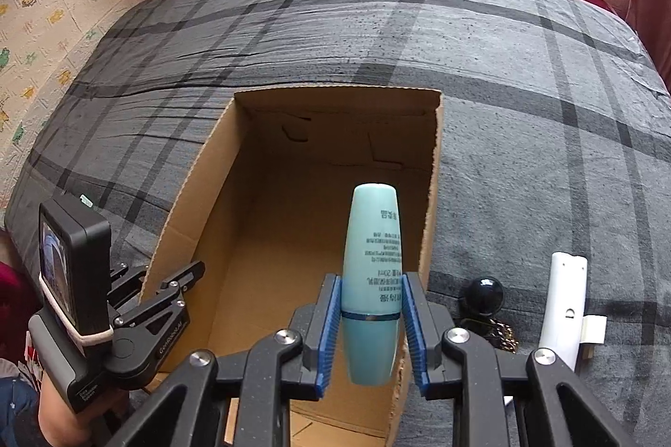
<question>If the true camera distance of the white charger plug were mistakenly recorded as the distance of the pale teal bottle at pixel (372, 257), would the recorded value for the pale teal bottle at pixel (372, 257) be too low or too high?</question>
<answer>Too high</answer>
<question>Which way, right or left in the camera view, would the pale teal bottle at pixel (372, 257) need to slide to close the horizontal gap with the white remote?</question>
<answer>Right</answer>
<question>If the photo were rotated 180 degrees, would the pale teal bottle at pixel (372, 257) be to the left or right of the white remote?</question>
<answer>Right</answer>
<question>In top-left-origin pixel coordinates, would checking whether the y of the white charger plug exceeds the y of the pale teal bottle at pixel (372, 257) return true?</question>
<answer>Yes</answer>
